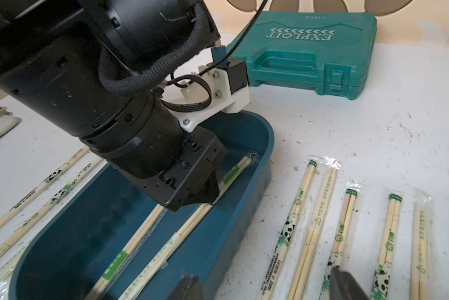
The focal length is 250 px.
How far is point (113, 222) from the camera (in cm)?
29.4
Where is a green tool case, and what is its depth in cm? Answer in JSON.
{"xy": [309, 51], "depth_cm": 40.8}
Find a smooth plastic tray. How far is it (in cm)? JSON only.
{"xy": [67, 257], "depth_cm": 25.4}
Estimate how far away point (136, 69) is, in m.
0.142
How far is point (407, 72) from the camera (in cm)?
42.5
